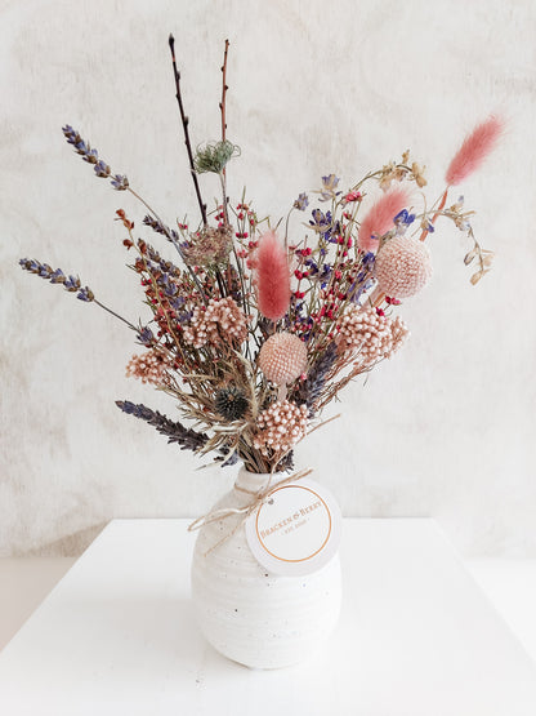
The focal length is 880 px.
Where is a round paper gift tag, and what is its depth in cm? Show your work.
Position in the image: (295, 529)
Endpoints: (260, 563), (330, 494)
Apparent size = sqrt((330 - 260)^2 + (563 - 494)^2) = 98 px
Actual size ≈ 5.6 cm
Depth = focal length * actual size / apparent size = 880 * 5.6 / 98 = 50.3 cm
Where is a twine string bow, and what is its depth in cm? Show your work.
Position in the image: (245, 508)
Endpoints: (188, 530), (311, 467)
Apparent size = sqrt((311 - 188)^2 + (530 - 467)^2) = 138 px
Actual size ≈ 8.0 cm
Depth = focal length * actual size / apparent size = 880 * 8.0 / 138 = 51.0 cm
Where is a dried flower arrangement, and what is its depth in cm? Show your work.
Position in the image: (275, 296)
Endpoints: (120, 404), (499, 133)
Apparent size = sqrt((499 - 120)^2 + (404 - 133)^2) = 466 px
Actual size ≈ 26.9 cm
Depth = focal length * actual size / apparent size = 880 * 26.9 / 466 = 50.8 cm
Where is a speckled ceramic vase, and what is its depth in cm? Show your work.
Position in the image: (259, 594)
Endpoints: (215, 506), (300, 658)
Apparent size = sqrt((300 - 215)^2 + (658 - 506)^2) = 174 px
Actual size ≈ 10.0 cm
Depth = focal length * actual size / apparent size = 880 * 10.0 / 174 = 50.6 cm
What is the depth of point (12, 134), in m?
0.684
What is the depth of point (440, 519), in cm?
73.6
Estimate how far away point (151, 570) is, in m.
0.648
